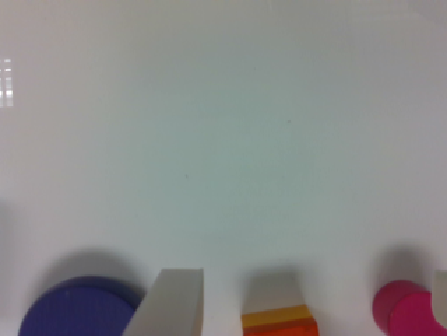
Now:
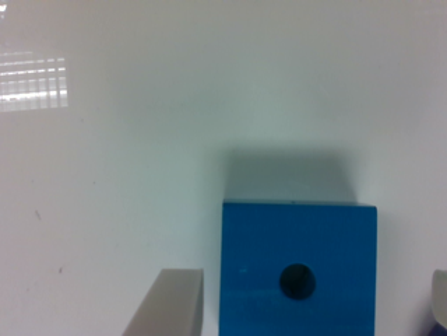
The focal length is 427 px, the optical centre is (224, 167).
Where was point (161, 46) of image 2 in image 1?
out of view
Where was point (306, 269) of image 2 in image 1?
out of view
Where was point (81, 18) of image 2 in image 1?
out of view
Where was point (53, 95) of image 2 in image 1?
out of view
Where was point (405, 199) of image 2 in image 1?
[20, 188]
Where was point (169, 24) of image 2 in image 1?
out of view
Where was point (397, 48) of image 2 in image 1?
[13, 56]
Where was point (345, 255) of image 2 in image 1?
out of view
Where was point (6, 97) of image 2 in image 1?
out of view
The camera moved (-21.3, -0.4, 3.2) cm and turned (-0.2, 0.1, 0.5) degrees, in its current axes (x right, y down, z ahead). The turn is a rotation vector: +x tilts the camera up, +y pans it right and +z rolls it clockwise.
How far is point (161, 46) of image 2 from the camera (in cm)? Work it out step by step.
In image 1: out of view, so can't triangulate
Depth ≈ 22.1 cm
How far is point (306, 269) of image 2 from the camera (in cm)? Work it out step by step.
In image 1: out of view, so can't triangulate
Depth ≈ 19.8 cm
